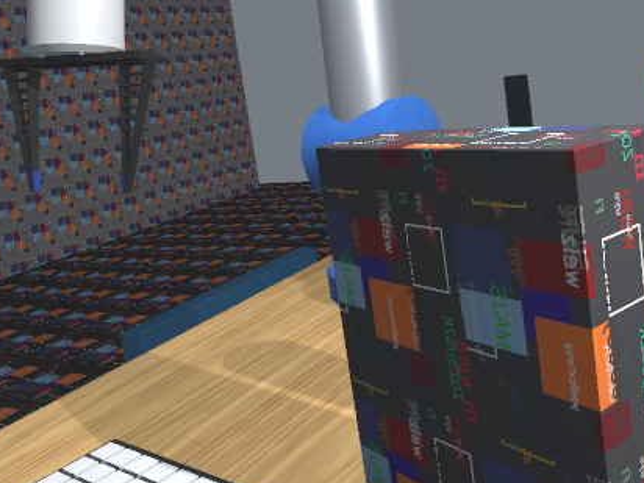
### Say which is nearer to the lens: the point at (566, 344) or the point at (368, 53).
point at (566, 344)

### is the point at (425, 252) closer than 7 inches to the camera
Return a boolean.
False

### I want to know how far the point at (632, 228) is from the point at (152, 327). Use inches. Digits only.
62.4

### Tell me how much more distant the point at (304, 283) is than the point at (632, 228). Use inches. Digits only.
22.8

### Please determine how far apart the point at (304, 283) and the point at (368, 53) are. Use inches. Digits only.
11.4

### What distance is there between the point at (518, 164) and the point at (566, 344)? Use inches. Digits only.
2.9

